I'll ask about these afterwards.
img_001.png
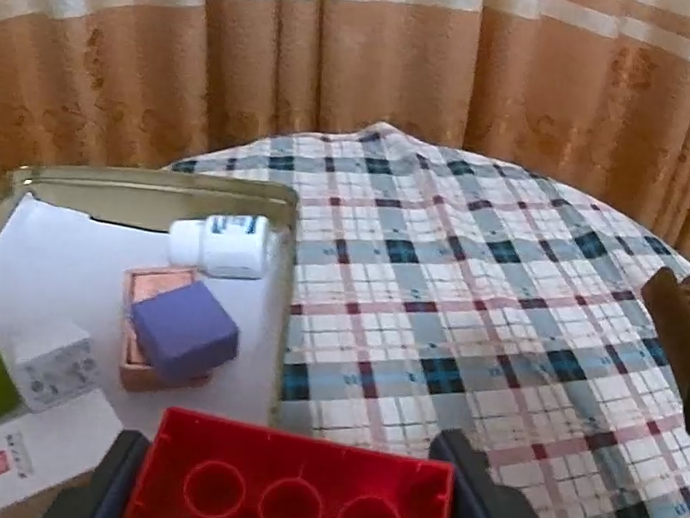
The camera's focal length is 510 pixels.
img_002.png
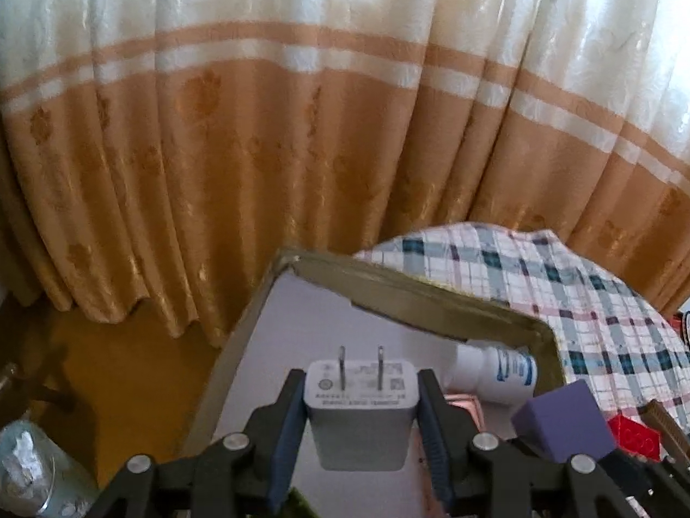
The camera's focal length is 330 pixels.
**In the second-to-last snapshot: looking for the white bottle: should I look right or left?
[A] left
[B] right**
[A]

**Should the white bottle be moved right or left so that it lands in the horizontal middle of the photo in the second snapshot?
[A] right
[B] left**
[B]

